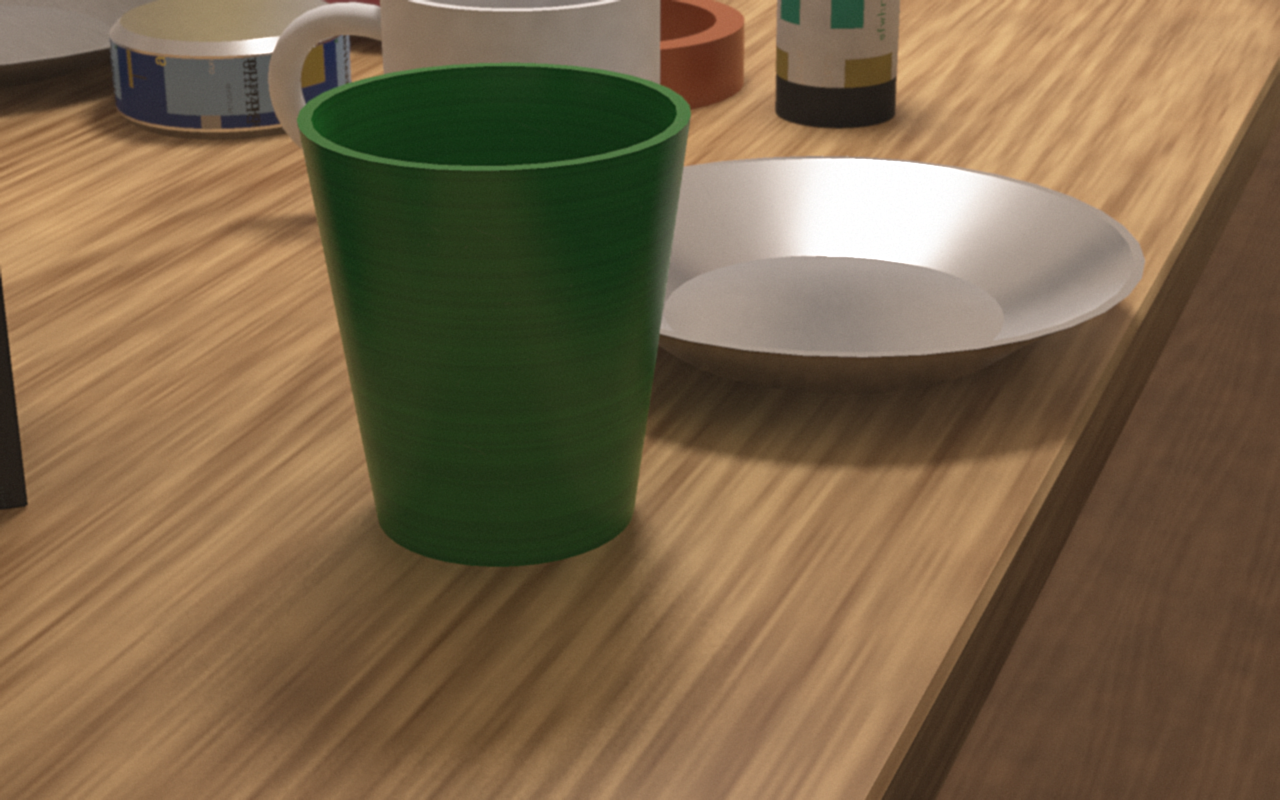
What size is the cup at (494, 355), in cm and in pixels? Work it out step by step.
Physical size ≈ 11.8 cm
Edge pixels: (494, 63), (494, 566)
Size in the image = 566 − 63 = 503 px
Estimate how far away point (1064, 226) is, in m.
0.669
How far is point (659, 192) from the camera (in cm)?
49.0
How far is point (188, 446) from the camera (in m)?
0.575
